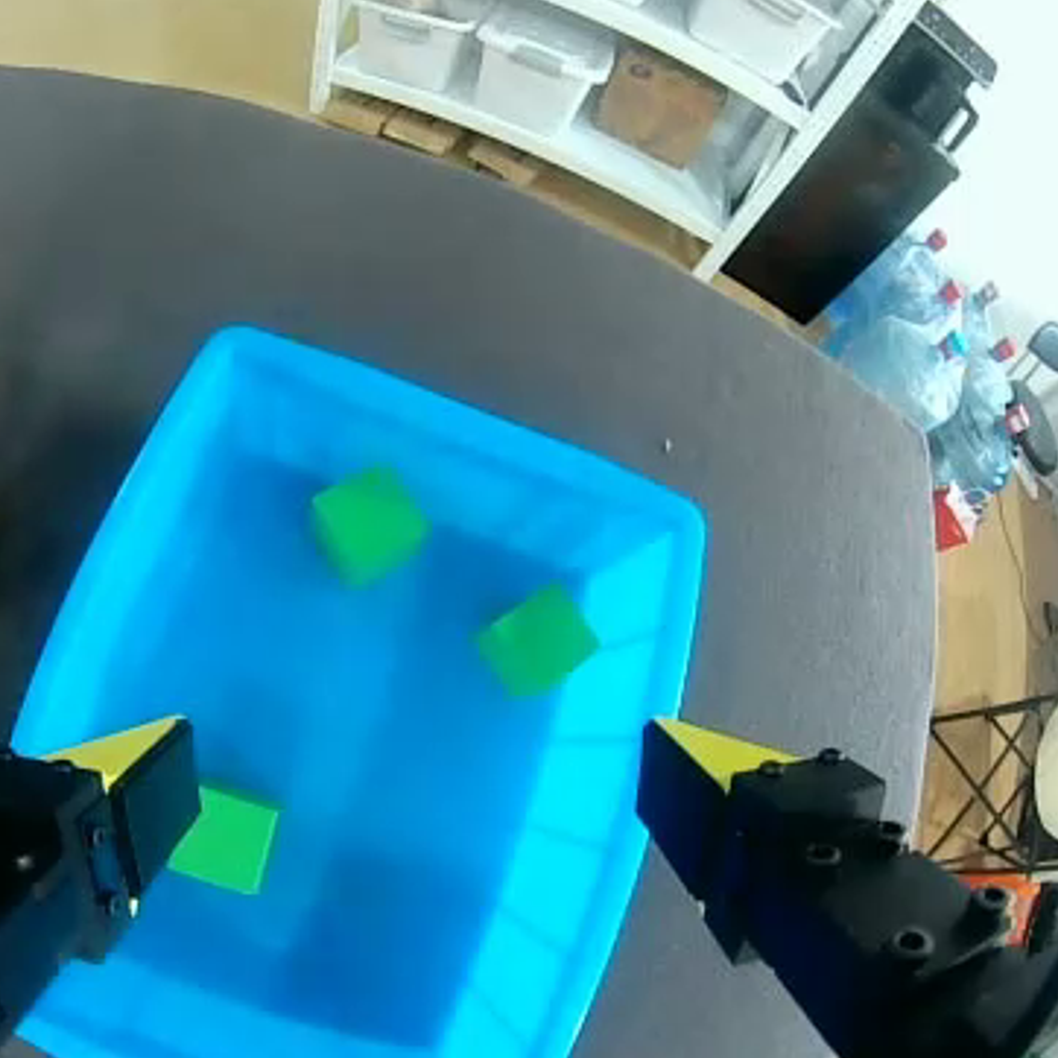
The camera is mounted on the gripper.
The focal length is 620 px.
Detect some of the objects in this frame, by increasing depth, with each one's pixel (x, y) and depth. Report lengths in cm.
1. green cube: [229, 846]; 15.8 cm
2. green cube: [545, 638]; 20.1 cm
3. green cube: [366, 524]; 20.5 cm
4. plastic water bottle: [919, 372]; 100.5 cm
5. white storage bin: [539, 68]; 108.2 cm
6. cardboard box: [650, 103]; 117.2 cm
7. plastic water bottle: [860, 302]; 122.4 cm
8. white shelf: [682, 197]; 129.0 cm
9. cardboard box: [407, 127]; 132.3 cm
10. cardboard box: [492, 156]; 133.3 cm

